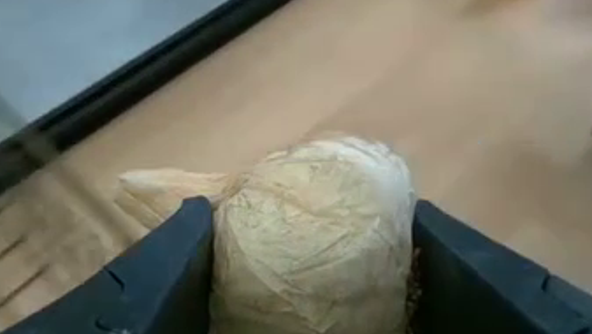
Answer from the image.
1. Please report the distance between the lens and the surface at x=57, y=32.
158 cm
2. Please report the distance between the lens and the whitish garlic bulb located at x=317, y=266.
9 cm
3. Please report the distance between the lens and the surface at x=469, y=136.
40 cm
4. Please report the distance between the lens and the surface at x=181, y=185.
12 cm
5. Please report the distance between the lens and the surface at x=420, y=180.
38 cm
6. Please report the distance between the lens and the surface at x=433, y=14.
46 cm
